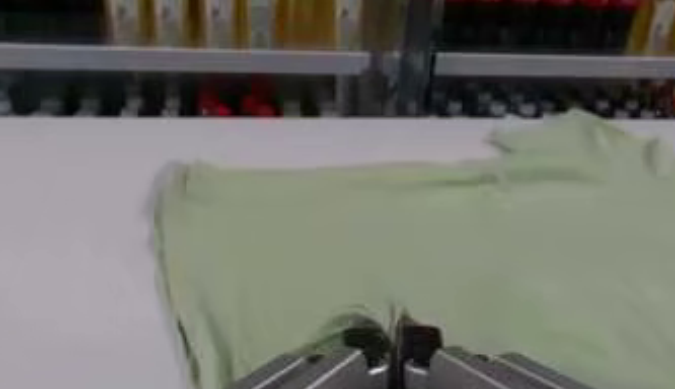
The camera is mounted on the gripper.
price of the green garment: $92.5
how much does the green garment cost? $92.5
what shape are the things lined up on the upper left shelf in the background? they look tall and upright, like bottles.
Less than 200 mm between the lens and pixel (x=144, y=258)? Answer yes or no. No.
What is the distance between the camera and pixel (x=155, y=142)? A rough figure will do. Somewhere near 600 mm.
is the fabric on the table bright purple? no, it's light green.
Find the depth of the shirt at (x=611, y=258). A rough figure will do. Estimated at 498 mm.
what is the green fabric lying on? a white table or counter
